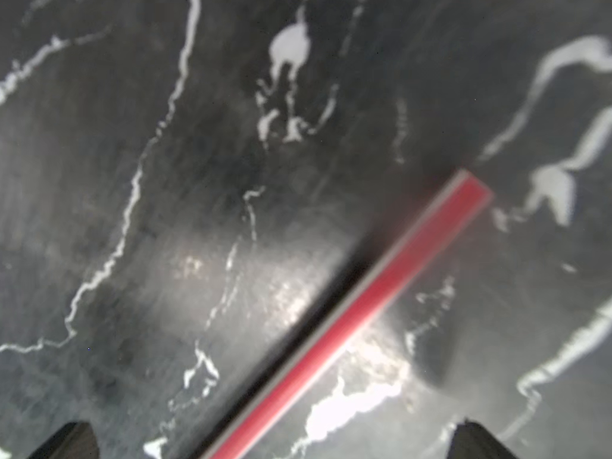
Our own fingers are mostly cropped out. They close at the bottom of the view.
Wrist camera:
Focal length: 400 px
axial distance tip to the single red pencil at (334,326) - 0.009 meters
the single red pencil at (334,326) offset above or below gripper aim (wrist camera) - Up: 0.027 meters
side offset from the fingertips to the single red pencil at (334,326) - Right: 0.013 meters
